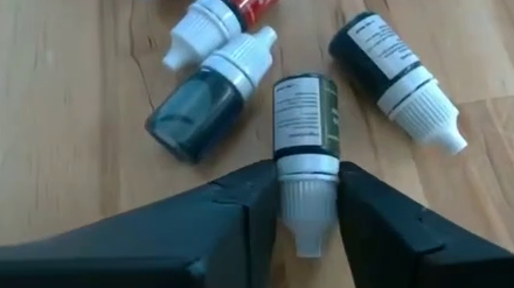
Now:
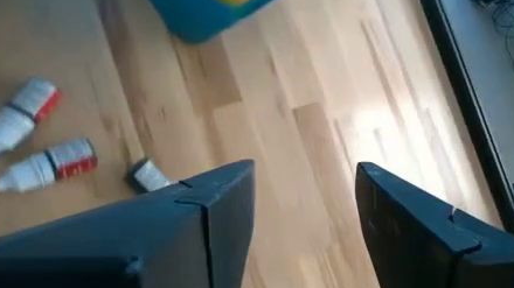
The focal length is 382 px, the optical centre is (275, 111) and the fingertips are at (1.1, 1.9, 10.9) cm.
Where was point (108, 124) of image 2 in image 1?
out of view
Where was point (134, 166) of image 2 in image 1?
[350, 23]
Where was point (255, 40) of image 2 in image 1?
out of view
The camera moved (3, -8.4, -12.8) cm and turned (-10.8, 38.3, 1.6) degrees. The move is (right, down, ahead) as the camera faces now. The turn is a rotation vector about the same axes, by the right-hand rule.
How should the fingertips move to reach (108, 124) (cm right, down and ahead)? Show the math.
Match in image 1: out of view, so can't triangulate
Depth ~ 23.9 cm
Right of the camera ~ -10.6 cm
Down from the camera ~ 0.8 cm
Offset = (right, down, depth) - fingertips = (-10.6, 0.8, 23.9) - (1.1, 1.9, 10.9) = (-11.7, -1.1, 13.0) cm
Between the fingers? no
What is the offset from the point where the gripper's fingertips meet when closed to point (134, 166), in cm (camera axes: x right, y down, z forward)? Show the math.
Match in image 1: (350, 23)
Lens distortion: small
Without the rotation = (350, 23) rotated by (10.8, -38.3, -1.6) degrees = (69, -73)
Parallax in y = -73 - 166 = -239 px
Pixels from centre = -73 - 111 = -184 px
Depth = (focal length * move down - pixels from centre * move ahead) / parallax = (382 * (-8.4) - (-184) * (-12.8)) / (-239) = (-3208.8 - 2355.2) / (-239) = -5564 / (-239) = 23.3 cm
Right of the camera = (x - centre x) * depth / focal length = (134 - 275) * 23.3 / 382 = -8.6 cm
Down from the camera = (y - centre y) * depth / focal length = (166 - 111) * 23.3 / 382 = 3.4 cm
Offset = (right, down, depth) - fingertips = (-8.6, 3.4, 23.3) - (1.1, 1.9, 10.9) = (-9.7, 1.5, 12.4) cm
Between the fingers? no
